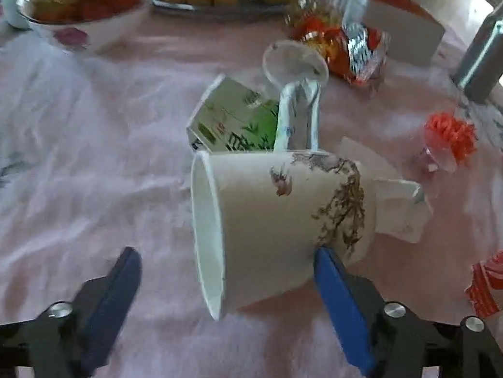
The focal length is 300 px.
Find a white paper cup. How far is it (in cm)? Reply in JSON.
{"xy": [264, 210], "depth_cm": 10.6}
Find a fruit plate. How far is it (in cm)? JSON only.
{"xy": [245, 11], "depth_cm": 31.6}
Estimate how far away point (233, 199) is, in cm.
10.3
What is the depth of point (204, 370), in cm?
12.5
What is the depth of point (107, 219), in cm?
16.5
